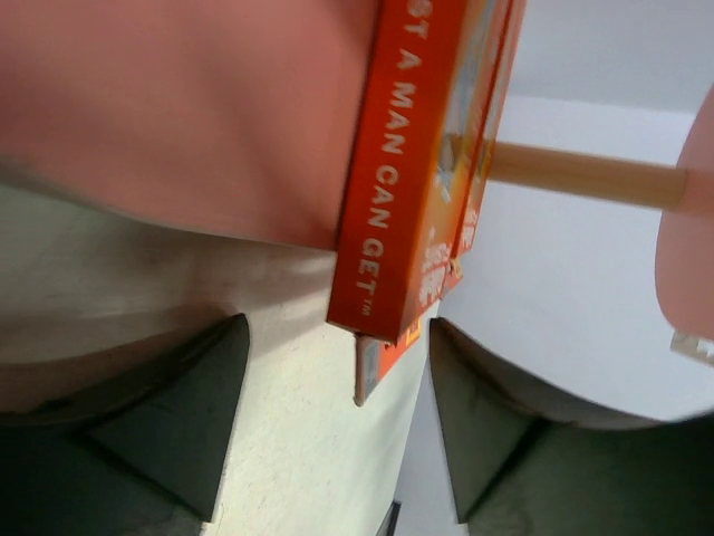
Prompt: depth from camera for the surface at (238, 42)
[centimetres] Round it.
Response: The surface at (238, 42) appears at a camera distance of 8 centimetres.

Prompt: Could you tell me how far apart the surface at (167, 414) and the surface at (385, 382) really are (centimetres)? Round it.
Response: The vector from the surface at (167, 414) to the surface at (385, 382) has a length of 36 centimetres.

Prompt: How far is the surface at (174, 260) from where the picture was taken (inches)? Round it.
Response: The distance between the lens and the surface at (174, 260) is 5 inches.

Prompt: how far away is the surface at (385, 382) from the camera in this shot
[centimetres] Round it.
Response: Relative to the camera, the surface at (385, 382) sits at a depth of 43 centimetres.

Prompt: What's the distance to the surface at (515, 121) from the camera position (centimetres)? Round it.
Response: Measured from the camera, the surface at (515, 121) is 71 centimetres away.

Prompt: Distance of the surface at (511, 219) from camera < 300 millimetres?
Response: no

